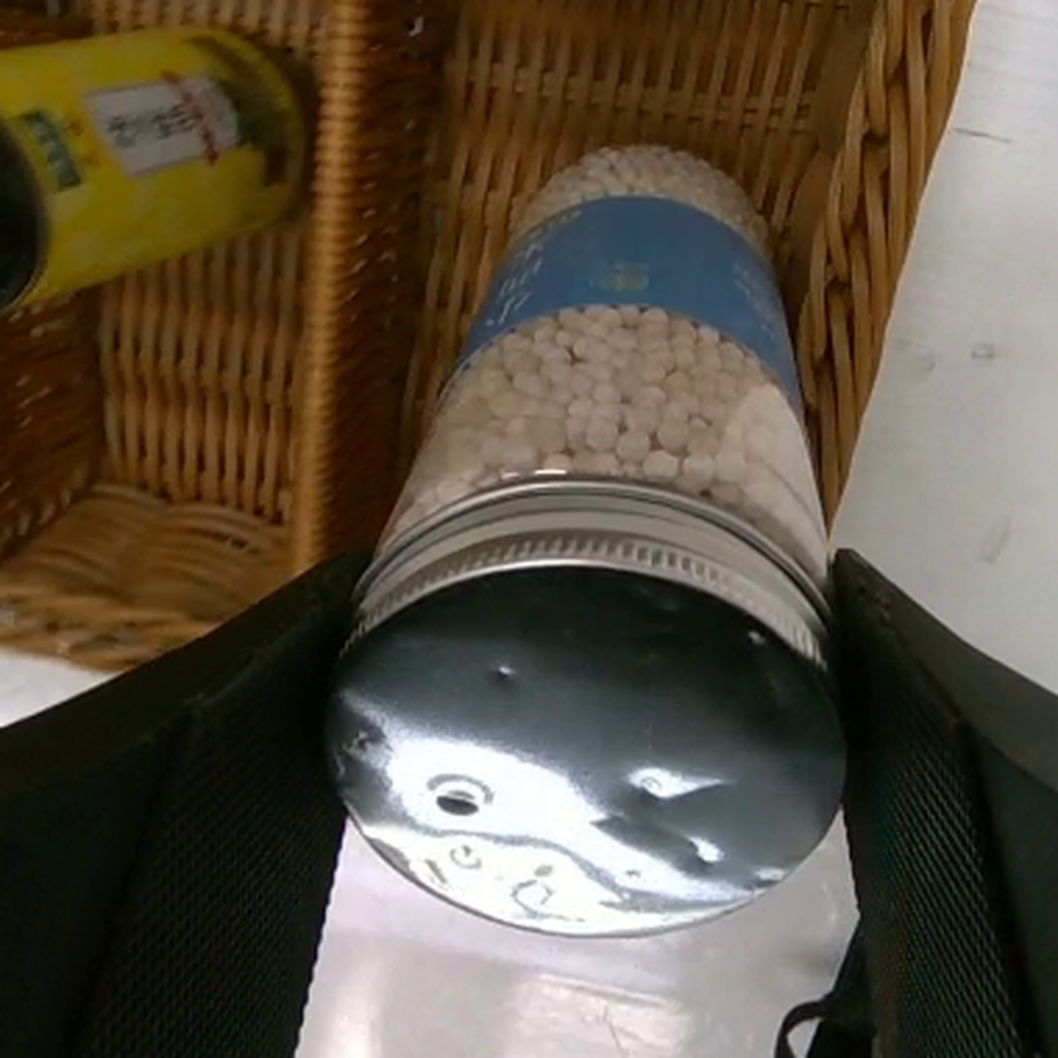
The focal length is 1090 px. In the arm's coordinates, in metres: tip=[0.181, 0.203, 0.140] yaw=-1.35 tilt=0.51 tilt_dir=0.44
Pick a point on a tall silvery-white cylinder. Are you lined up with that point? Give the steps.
Tall silvery-white cylinder: pixel (608, 368)
Spot straight below the gripper: (603, 575)
Error right in the picture: about 0.002 m
Error up in the picture: about 0.031 m
Picture right, in the arm's axes = (cos(yaw), sin(yaw)) = (cos(-1.35), sin(-1.35)) = (0.219, -0.976)
Picture up, in the arm's axes = (-sin(yaw), cos(yaw)) = (0.976, 0.219)
Move = error right * picture right + error up * picture up = 0.002 * (0.219, -0.976) + 0.031 * (0.976, 0.219) = (0.031, 0.005) m
Target = tip + move = (0.181, 0.203) + (0.031, 0.005) = (0.212, 0.208) m
Distance to move = sqrt(0.031^2 + 0.005^2) = 0.031 m
Lined up (within 0.02 m)? 0.031 >= 0.02, so no
